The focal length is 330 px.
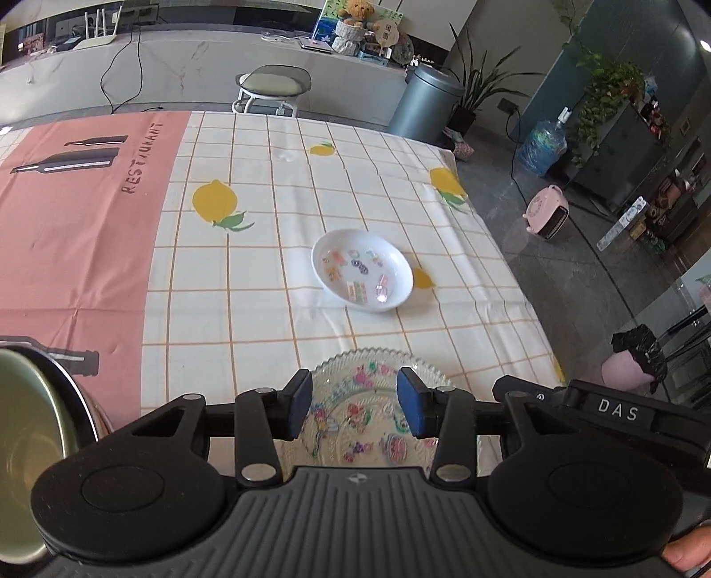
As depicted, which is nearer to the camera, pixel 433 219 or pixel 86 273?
pixel 86 273

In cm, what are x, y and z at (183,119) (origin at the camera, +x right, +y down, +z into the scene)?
(-24.1, -24.6, 36.8)

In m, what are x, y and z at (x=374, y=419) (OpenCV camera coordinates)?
(0.012, 0.085, 0.220)

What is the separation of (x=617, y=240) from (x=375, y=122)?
2153mm

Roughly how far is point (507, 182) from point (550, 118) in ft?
2.741

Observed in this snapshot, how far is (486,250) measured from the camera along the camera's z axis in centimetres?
40.6

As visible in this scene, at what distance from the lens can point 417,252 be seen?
35.2cm

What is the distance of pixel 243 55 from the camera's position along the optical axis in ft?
3.324

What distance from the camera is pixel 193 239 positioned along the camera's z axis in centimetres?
26.3

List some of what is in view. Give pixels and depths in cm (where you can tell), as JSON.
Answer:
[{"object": "patterned glass plate", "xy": [356, 427]}, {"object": "lemon tablecloth", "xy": [249, 276], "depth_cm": 26.2}]

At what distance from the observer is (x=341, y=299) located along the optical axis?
0.855 ft

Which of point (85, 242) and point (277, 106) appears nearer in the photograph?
point (85, 242)

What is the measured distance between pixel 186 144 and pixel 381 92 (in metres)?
1.278

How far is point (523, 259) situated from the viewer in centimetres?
120.7

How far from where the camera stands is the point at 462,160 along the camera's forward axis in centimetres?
154.2

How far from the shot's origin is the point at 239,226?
290mm

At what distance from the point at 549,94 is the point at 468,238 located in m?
2.132

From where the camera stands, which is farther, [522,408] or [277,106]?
[277,106]
